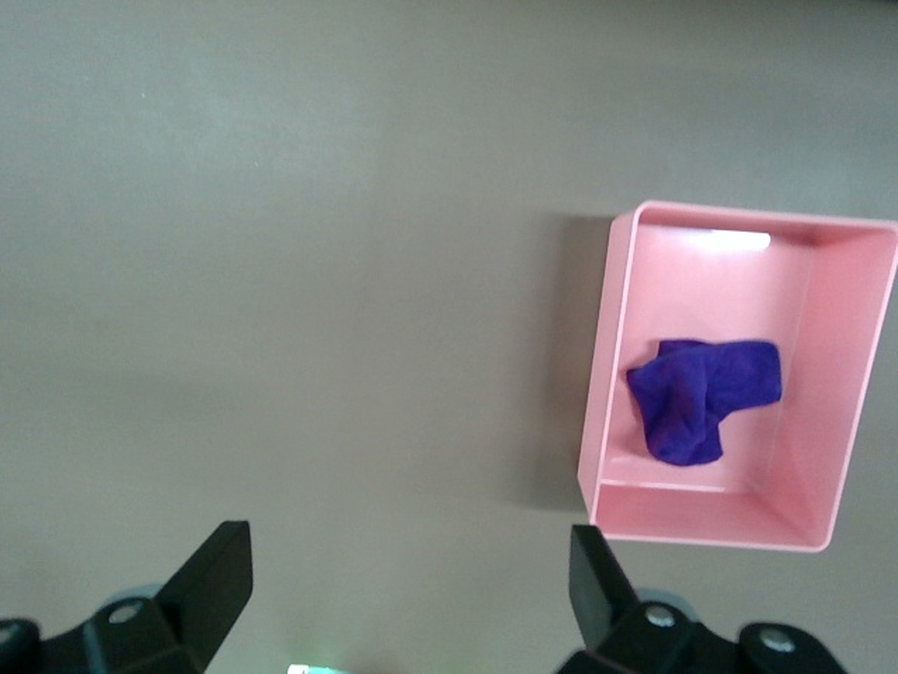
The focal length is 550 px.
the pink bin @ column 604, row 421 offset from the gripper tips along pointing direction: 353 mm
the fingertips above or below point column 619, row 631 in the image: above
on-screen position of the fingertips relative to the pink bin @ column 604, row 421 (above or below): below
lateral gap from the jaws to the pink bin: 160 mm to the right
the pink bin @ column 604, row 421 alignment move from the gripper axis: 160 mm to the right; 61 mm down
